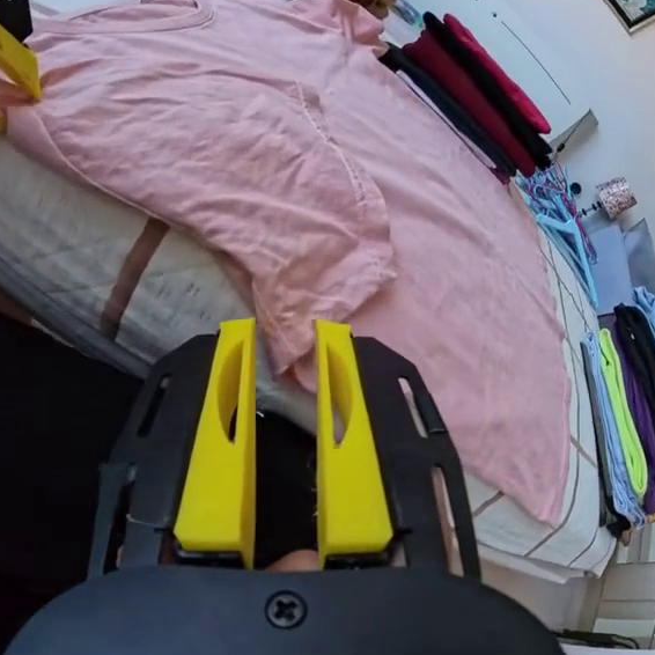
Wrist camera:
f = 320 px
range offset the surface at (534, 360) behind the surface at (105, 323) (centimeters):
17.3
the surface at (520, 244) z-depth (centimeters):
51.7
farther of the surface at (241, 258) and the surface at (513, 174):
surface at (513, 174)
the surface at (292, 644) camera depth (centimeters):
3.4
the surface at (234, 556) depth estimate (centimeters):
5.4
the surface at (513, 174) distance from the surface at (234, 556) (centimeters):
73.1
the surface at (292, 644) to the surface at (534, 360) dist (centimeters):
42.8
